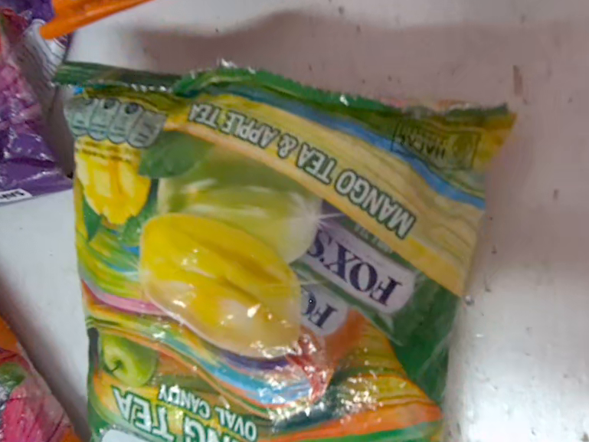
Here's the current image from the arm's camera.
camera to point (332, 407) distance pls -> 13.6 centimetres
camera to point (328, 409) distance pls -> 13.6 centimetres
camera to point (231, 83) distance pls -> 14.8 centimetres
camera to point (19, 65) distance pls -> 19.8 centimetres
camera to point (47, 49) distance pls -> 20.2 centimetres
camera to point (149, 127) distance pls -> 15.5 centimetres
